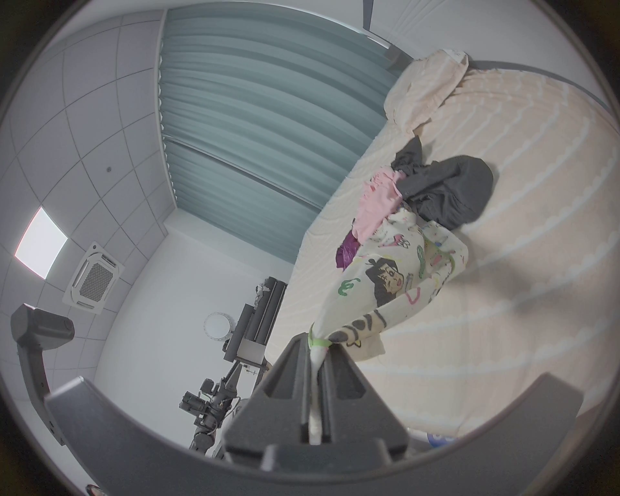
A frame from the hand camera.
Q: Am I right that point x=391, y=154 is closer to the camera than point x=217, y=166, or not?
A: yes
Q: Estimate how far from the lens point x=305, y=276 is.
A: approximately 1.18 meters
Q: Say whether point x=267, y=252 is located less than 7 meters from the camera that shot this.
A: yes
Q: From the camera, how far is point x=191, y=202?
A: approximately 2.66 meters
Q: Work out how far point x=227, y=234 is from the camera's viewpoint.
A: approximately 3.10 meters
